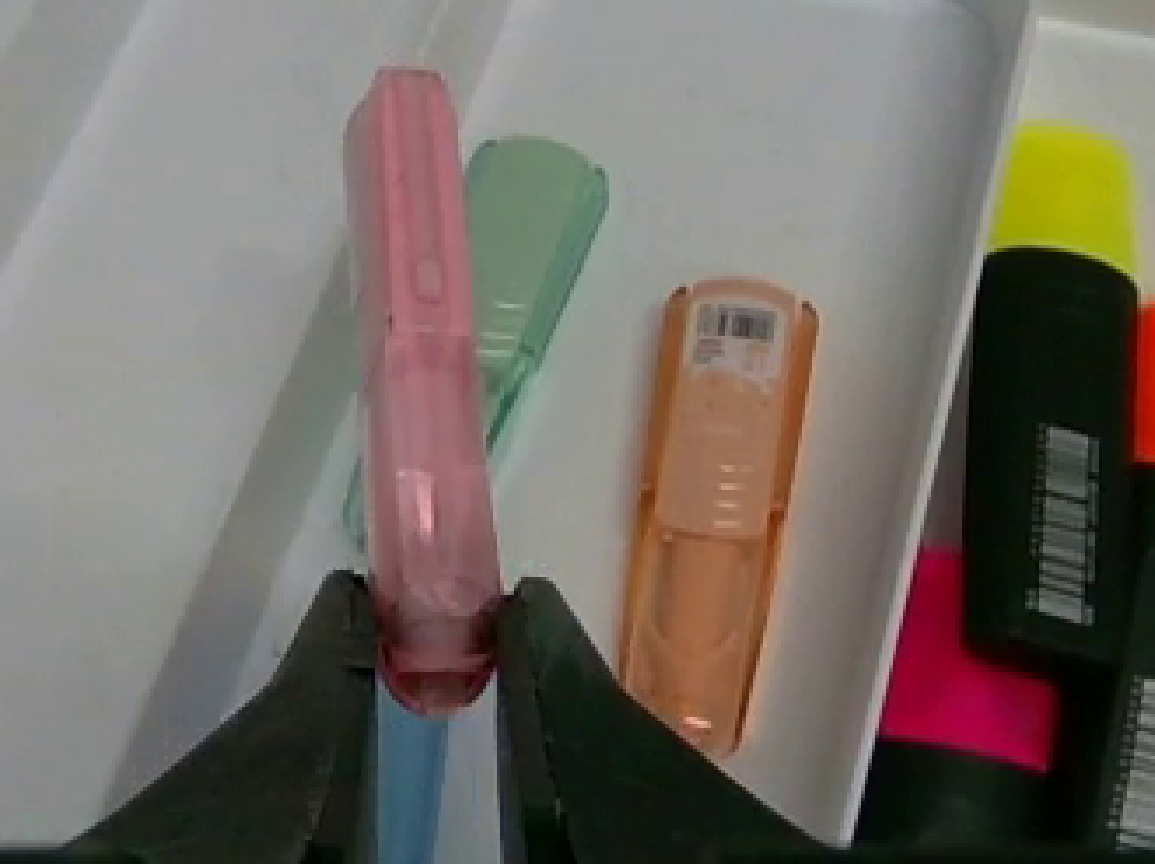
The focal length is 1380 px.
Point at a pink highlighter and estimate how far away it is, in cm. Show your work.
Position in the image: (432, 533)
Edges: (364, 397), (479, 386)
Size in the image = √((479 - 364)² + (397 - 386)²) = 116 px
Real size ≈ 1.2 cm
Distance from the camera = focal length · real size / size in the image = 1380 · 1.2 / 116 = 14.3 cm
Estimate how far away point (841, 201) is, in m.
0.260
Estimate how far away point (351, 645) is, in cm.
12.1
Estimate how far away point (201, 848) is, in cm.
7.9
